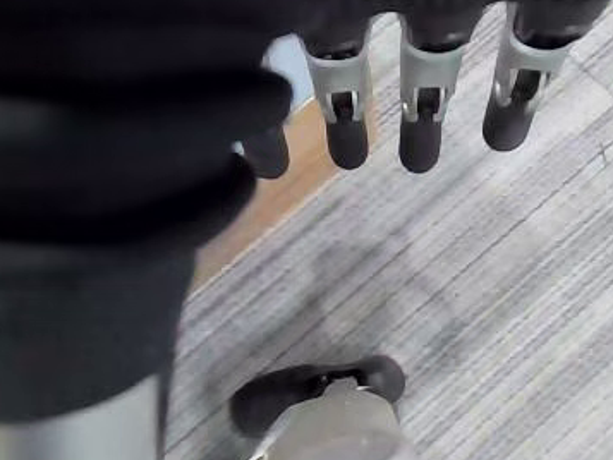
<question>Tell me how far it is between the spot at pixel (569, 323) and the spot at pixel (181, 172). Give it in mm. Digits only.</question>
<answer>569</answer>
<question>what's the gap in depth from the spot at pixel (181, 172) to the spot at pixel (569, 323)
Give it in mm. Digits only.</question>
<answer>484</answer>
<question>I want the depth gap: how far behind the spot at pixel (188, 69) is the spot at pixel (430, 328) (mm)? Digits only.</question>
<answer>513</answer>
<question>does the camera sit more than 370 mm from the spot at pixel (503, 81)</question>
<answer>No.</answer>
